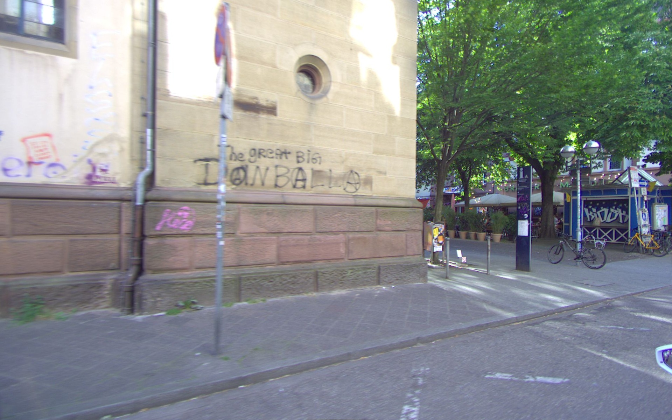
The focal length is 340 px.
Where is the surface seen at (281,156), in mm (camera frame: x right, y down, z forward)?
(-988, -936, 5965)

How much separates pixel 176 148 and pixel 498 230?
68.9ft

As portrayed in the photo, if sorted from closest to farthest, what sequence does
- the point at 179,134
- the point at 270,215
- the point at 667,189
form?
the point at 179,134, the point at 270,215, the point at 667,189

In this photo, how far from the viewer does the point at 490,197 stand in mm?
31603

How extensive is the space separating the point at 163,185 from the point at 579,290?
25.9 feet

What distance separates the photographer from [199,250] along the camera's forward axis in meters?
5.16

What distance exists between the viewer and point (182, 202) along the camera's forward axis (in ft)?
16.7

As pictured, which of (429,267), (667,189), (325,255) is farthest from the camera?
(667,189)

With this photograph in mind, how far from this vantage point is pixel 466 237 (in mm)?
20718

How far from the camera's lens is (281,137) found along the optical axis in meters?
5.96

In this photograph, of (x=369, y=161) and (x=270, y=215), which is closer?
(x=270, y=215)

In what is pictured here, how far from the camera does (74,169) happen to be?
4.93 meters

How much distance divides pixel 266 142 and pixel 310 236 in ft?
5.71

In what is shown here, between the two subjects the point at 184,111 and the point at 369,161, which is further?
the point at 369,161

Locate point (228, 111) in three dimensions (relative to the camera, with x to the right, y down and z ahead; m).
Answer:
(-1.20, -1.06, 3.74)

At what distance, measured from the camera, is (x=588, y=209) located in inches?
770

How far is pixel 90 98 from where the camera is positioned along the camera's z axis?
5.01 metres

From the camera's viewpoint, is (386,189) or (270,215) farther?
(386,189)

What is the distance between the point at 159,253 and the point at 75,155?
1.79 metres

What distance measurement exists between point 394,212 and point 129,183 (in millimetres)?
4723

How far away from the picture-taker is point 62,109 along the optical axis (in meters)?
4.86

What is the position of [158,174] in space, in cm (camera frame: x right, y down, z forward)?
(-264, -54, 504)

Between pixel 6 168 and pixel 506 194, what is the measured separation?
35411 millimetres
